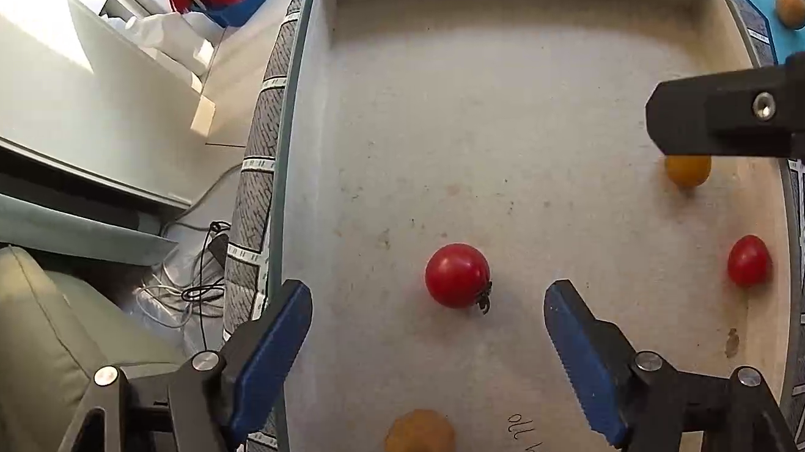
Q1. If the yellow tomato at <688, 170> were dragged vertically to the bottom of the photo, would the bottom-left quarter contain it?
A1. no

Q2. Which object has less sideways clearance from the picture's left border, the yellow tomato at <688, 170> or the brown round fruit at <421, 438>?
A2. the brown round fruit

